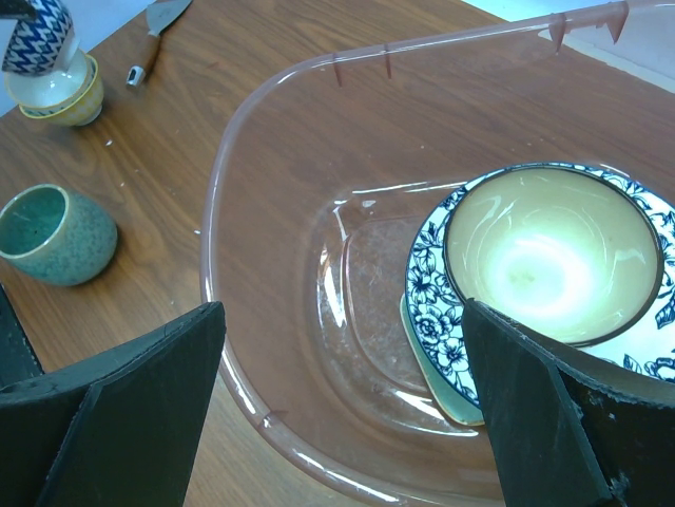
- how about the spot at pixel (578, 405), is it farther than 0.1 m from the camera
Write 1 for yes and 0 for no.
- 0
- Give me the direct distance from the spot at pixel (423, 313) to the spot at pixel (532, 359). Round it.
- About 0.23 m.
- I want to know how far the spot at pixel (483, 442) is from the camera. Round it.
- About 0.34 m.
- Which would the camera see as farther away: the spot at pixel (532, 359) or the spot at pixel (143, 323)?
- The spot at pixel (143, 323).
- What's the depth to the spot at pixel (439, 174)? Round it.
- About 0.46 m.
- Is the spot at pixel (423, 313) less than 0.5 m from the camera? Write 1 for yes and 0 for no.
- 1
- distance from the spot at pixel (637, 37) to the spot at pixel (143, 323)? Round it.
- About 0.52 m.
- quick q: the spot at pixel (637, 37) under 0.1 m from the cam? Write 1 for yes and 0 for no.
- 0
